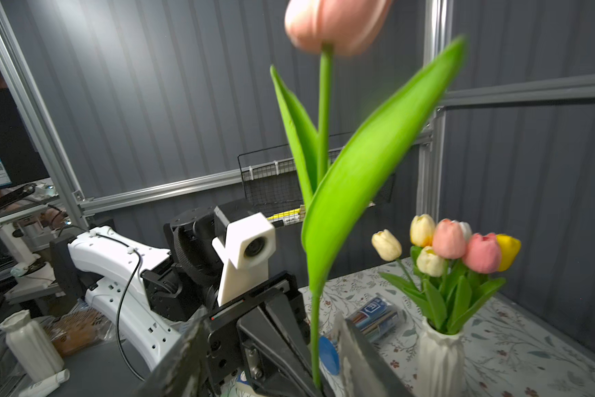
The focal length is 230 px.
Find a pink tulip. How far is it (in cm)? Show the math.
Location: (449, 244)
Edges: (446, 258), (453, 221)
Apparent size = sqrt((453 - 446)^2 + (258 - 221)^2) = 38 px
True size ≈ 4.4 cm
Distance = focal length * true size / apparent size = 230 * 4.4 / 38 = 26.6 cm
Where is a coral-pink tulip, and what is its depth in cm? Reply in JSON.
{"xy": [481, 258], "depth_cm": 27.3}
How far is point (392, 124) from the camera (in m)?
0.067
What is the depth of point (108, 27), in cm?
50.9
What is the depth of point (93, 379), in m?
0.564
